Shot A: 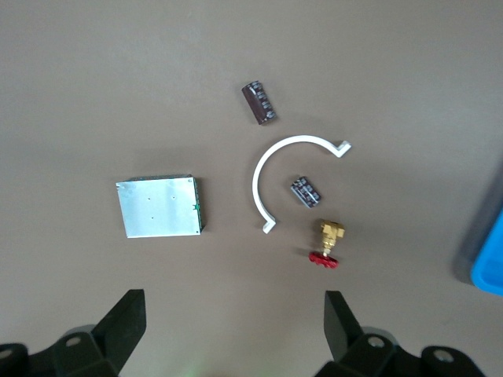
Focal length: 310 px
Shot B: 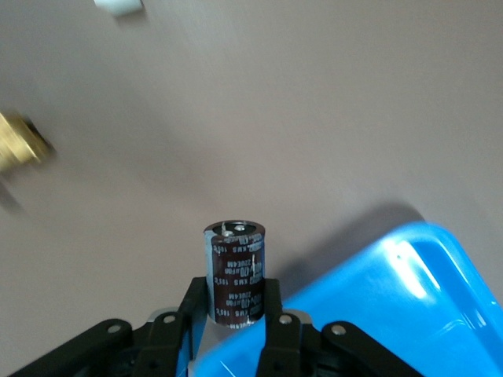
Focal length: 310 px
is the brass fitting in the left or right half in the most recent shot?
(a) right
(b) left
b
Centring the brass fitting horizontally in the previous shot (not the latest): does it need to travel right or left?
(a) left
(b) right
a
